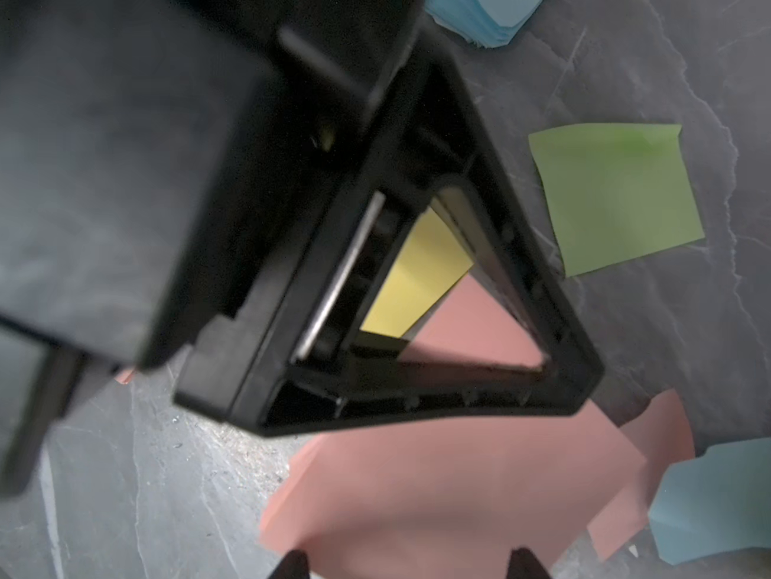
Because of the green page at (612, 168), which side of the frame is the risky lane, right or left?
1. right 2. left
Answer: 1
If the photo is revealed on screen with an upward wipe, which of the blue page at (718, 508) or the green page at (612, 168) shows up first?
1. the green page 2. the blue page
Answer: 2
